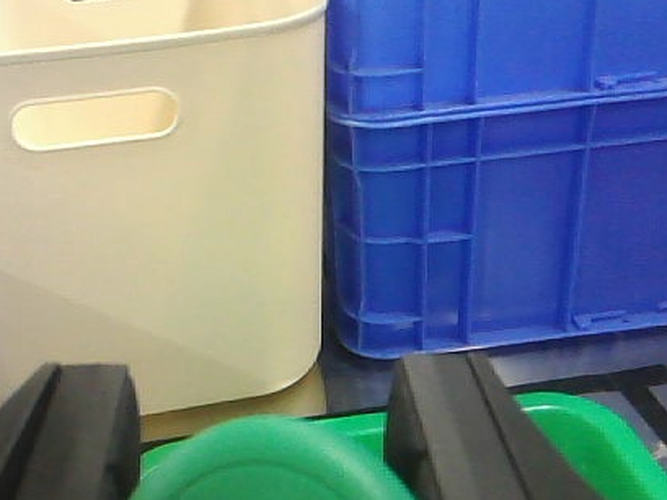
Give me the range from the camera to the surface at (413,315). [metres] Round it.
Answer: 0.50 m
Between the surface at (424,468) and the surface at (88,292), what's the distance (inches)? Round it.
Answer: 14 in
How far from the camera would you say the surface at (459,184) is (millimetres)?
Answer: 465 mm
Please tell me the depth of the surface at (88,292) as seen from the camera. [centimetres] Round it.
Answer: 41 cm
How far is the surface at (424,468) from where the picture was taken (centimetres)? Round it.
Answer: 9 cm
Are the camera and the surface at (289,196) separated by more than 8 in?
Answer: yep
